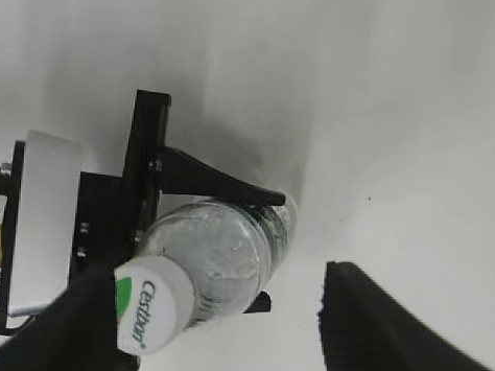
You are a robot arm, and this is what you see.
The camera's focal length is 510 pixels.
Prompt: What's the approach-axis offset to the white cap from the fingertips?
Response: Looks like 4.3 centimeters.

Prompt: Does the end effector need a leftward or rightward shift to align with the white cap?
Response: Left, as far as I can tell.

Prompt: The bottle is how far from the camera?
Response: Estimated at 22.9 centimeters.

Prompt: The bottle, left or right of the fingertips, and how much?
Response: Estimate: 0.3 centimeters to the left.

